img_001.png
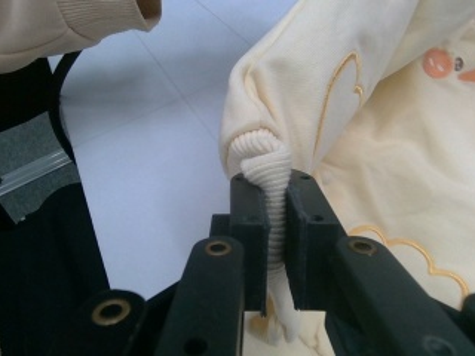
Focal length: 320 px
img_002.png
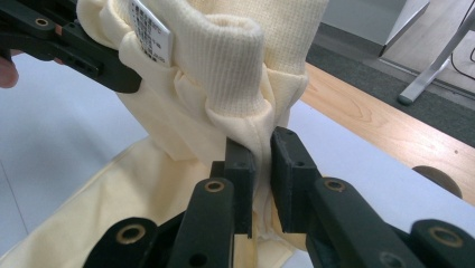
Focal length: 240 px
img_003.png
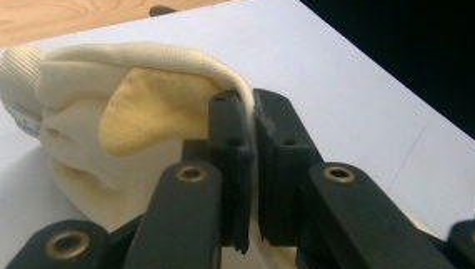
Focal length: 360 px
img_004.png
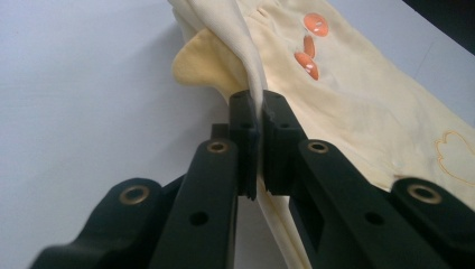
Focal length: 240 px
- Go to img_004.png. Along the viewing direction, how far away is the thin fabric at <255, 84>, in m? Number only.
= 0.114
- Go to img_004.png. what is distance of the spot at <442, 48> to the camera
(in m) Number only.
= 0.374
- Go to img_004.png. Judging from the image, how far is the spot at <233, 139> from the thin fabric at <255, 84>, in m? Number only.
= 0.037
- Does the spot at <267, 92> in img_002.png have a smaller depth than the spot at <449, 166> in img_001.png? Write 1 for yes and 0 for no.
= 1
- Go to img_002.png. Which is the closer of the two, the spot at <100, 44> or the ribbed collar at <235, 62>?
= ribbed collar at <235, 62>
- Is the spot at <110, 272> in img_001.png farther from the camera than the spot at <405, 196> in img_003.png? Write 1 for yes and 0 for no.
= 0
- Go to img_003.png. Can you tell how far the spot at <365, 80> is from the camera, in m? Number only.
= 0.514
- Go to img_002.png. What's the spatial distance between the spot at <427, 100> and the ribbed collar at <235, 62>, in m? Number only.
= 1.453
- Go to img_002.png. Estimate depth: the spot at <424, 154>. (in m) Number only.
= 0.279
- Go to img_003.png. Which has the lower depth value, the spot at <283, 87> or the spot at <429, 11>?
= spot at <283, 87>
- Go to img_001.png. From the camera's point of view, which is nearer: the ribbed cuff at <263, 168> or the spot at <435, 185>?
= ribbed cuff at <263, 168>
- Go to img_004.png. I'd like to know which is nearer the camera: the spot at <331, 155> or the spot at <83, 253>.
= spot at <83, 253>
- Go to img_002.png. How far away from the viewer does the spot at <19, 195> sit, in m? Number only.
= 0.230
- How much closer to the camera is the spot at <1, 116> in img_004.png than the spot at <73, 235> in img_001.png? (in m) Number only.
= 0.162
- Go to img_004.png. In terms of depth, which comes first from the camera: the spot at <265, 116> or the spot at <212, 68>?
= spot at <265, 116>
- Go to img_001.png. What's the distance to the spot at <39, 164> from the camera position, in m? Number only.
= 1.223
